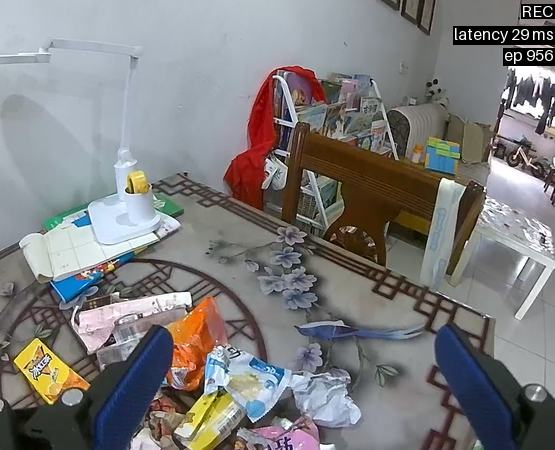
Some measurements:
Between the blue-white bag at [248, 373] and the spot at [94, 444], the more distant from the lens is the blue-white bag at [248, 373].
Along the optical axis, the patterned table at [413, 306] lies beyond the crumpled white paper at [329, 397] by 20.1 cm.
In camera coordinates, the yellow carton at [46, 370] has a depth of 30.2 cm.
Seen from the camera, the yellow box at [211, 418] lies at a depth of 28.7 cm.
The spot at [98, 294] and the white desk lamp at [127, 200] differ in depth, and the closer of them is the spot at [98, 294].
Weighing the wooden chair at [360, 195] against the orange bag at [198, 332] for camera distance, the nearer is the orange bag.
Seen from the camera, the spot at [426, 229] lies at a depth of 186.0 cm.
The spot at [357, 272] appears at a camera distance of 59.0 cm.
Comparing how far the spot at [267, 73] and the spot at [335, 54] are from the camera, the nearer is the spot at [267, 73].
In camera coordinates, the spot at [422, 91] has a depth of 287.4 cm.
